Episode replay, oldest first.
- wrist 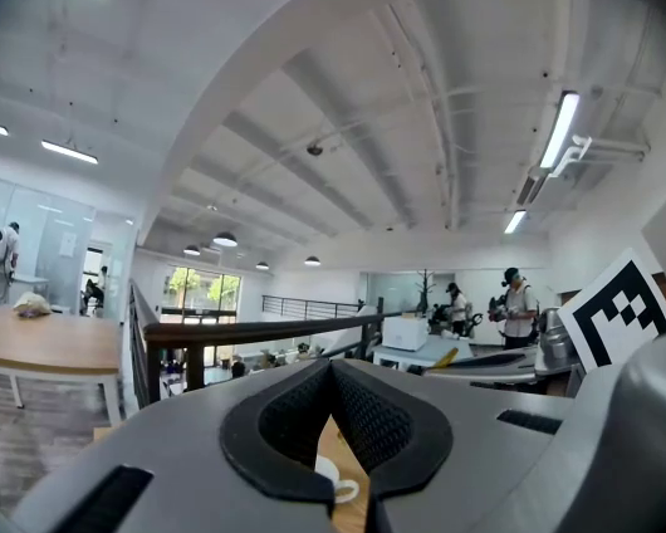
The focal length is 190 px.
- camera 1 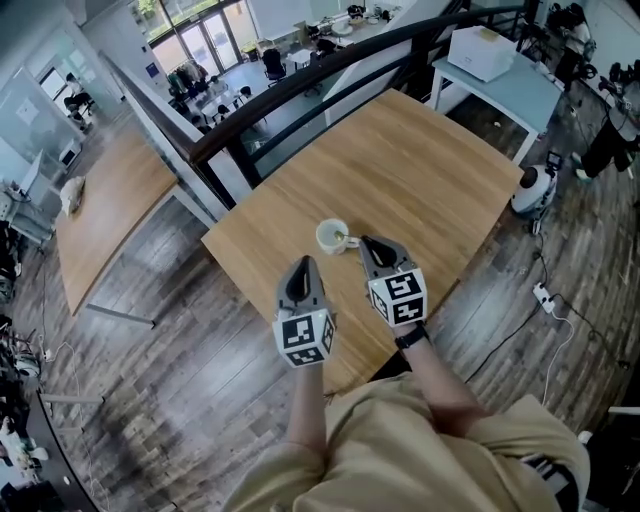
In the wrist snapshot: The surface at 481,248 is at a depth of 4.37 metres.
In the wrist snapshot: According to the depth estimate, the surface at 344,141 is 2.50 metres from the camera.
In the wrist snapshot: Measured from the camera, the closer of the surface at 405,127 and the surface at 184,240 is the surface at 405,127.
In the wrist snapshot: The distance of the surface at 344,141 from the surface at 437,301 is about 4.65 metres.
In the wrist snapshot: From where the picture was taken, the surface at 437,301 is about 4.97 metres away.
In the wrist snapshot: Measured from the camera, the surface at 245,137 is 2.52 metres away.
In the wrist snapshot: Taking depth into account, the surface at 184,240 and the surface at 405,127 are 6.82 metres apart.
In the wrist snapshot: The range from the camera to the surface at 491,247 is 4.24 metres.
